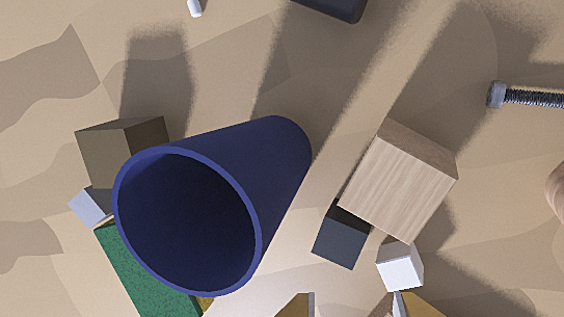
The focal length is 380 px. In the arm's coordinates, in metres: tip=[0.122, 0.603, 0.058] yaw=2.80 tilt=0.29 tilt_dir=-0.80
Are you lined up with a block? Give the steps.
Block: pixel (400, 181)
Going straight down, the gripper lands at: (386, 184)
Error right in the image: about 0.008 m
Error up in the image: about 0.003 m
Image right, in the arm's axes = (cos(yaw), sin(yaw)) = (cos(2.80), sin(2.80)) = (-0.942, 0.335)
Image up, in the arm's axes = (-sin(yaw), cos(yaw)) = (-0.335, -0.942)
Move = error right * image right + error up * image up = 0.008 * (-0.942, 0.335) + 0.003 * (-0.335, -0.942) = (-0.009, 0.000) m
Goal = tip + move = (0.122, 0.603) + (-0.009, 0.000) = (0.113, 0.603) m
Length of the move = sqrt((-0.009)^2 + 0.000^2) = 0.009 m
Lined up (within 0.02 m)? 0.009 < 0.02, so yes
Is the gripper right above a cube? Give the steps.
Cube: pixel (400, 266)
Going straight down, the gripper lands at: (386, 184)
Error right in the image: about 0.011 m
Error up in the image: about -0.066 m
Image right, in the arm's axes = (cos(yaw), sin(yaw)) = (cos(2.80), sin(2.80)) = (-0.942, 0.335)
Image up, in the arm's axes = (-sin(yaw), cos(yaw)) = (-0.335, -0.942)
Move = error right * image right + error up * image up = 0.011 * (-0.942, 0.335) + (-0.066) * (-0.335, -0.942) = (0.012, 0.066) m
Goal = tip + move = (0.122, 0.603) + (0.012, 0.066) = (0.134, 0.669) m
Length of the move = sqrt(0.012^2 + 0.066^2) = 0.067 m
Lined up (within 0.02 m)? 0.067 >= 0.02, so no
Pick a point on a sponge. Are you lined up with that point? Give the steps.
Sponge: pixel (146, 288)
Going straight down, the gripper lands at: (386, 184)
Error right in the image: about -0.194 m
Error up in the image: about -0.120 m
Image right, in the arm's axes = (cos(yaw), sin(yaw)) = (cos(2.80), sin(2.80)) = (-0.942, 0.335)
Image up, in the arm's axes = (-sin(yaw), cos(yaw)) = (-0.335, -0.942)
Move = error right * image right + error up * image up = -0.194 * (-0.942, 0.335) + (-0.120) * (-0.335, -0.942) = (0.223, 0.048) m
Goal = tip + move = (0.122, 0.603) + (0.223, 0.048) = (0.345, 0.651) m
Length of the move = sqrt(0.223^2 + 0.048^2) = 0.228 m
Lined up (within 0.02 m)? 0.228 >= 0.02, so no
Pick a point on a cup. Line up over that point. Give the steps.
Cup: pixel (202, 207)
Going straight down, the gripper lands at: (386, 184)
Error right in the image: about -0.103 m
Error up in the image: about -0.018 m
Image right, in the arm's axes = (cos(yaw), sin(yaw)) = (cos(2.80), sin(2.80)) = (-0.942, 0.335)
Image up, in the arm's axes = (-sin(yaw), cos(yaw)) = (-0.335, -0.942)
Move = error right * image right + error up * image up = -0.103 * (-0.942, 0.335) + (-0.018) * (-0.335, -0.942) = (0.103, -0.018) m
Goal = tip + move = (0.122, 0.603) + (0.103, -0.018) = (0.225, 0.585) m
Length of the move = sqrt(0.103^2 + (-0.018)^2) = 0.105 m
Lined up already (within 0.02 m)? 0.105 >= 0.02, so no
